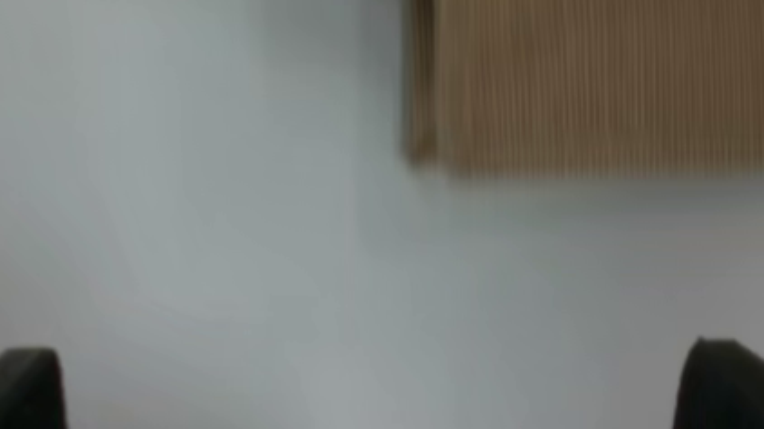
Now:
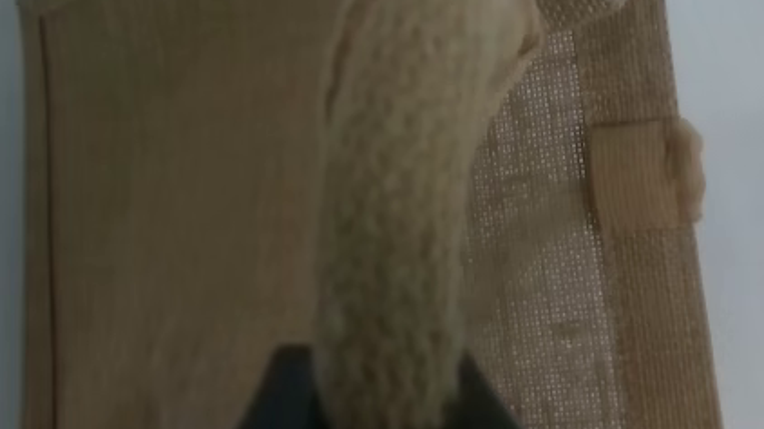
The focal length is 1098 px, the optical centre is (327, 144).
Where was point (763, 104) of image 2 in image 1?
out of view
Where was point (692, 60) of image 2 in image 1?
out of view
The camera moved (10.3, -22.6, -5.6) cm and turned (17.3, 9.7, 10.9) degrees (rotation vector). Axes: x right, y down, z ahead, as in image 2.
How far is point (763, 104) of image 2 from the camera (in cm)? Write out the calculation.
In image 1: out of view, so can't triangulate
Estimated depth ≈ 56.9 cm
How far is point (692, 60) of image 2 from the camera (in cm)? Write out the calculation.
In image 1: out of view, so can't triangulate
Estimated depth ≈ 57.0 cm
